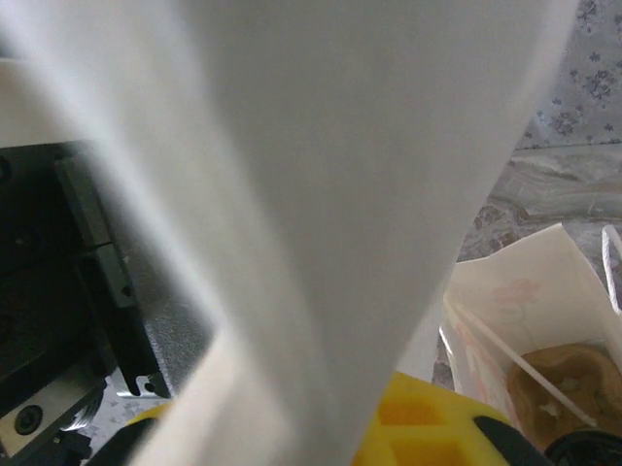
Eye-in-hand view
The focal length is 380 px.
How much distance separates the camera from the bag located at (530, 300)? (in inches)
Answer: 13.4 in
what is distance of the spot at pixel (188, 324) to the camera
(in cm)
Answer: 7.6 cm
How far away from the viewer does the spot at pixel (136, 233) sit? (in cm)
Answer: 7.1 cm
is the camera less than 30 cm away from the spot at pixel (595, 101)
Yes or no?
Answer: No
